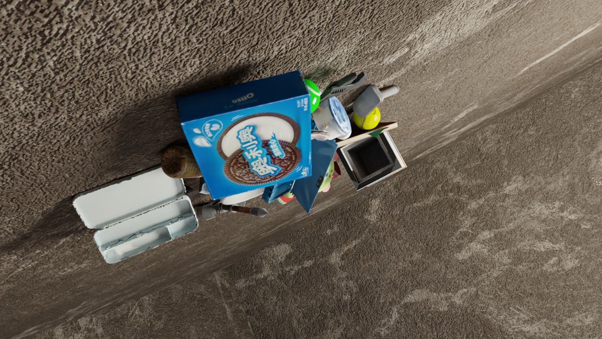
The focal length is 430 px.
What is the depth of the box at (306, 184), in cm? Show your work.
Opposite edges: (332, 140), (270, 202)
Physical size across the line of sight ≈ 20.6 cm
Size in the image = √((332 - 270)² + (202 - 140)²) = 88 px
Depth = focal length × physical size / size in the image = 430 × 20.6 / 88 = 100.7 cm
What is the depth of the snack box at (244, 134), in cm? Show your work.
Opposite edges: (182, 129), (310, 101)
Physical size across the line of sight ≈ 22.1 cm
Size in the image = √((310 - 182)² + (129 - 101)²) = 131 px
Depth = focal length × physical size / size in the image = 430 × 22.1 / 131 = 72.5 cm
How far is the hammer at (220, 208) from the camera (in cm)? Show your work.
Opposite edges: (196, 214), (266, 209)
Physical size across the line of sight ≈ 19.1 cm
Size in the image = √((266 - 196)² + (214 - 209)²) = 70 px
Depth = focal length × physical size / size in the image = 430 × 19.1 / 70 = 117.3 cm
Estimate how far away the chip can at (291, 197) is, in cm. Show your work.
Opposite edges: (278, 201), (338, 159)
Physical size across the line of sight ≈ 23.5 cm
Size in the image = √((338 - 278)² + (201 - 159)²) = 73 px
Depth = focal length × physical size / size in the image = 430 × 23.5 / 73 = 138.4 cm
